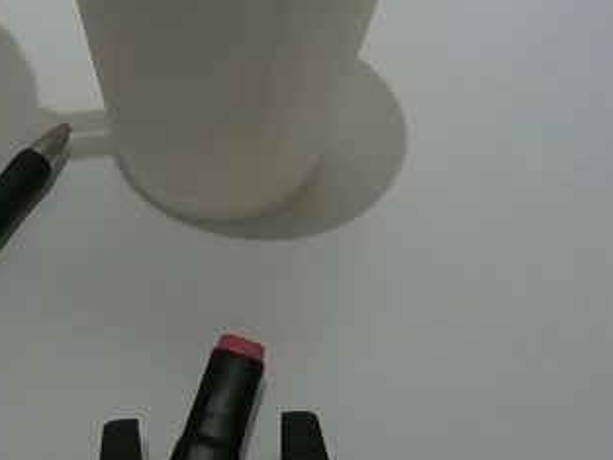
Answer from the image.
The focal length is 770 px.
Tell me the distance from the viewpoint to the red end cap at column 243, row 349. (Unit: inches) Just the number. 7.5
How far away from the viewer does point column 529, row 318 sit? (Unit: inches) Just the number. 8.7
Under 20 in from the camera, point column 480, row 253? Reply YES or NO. YES.
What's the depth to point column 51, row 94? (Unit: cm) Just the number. 24.8
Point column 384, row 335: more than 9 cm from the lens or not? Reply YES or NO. YES.
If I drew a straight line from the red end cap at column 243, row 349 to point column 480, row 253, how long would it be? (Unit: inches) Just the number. 3.1
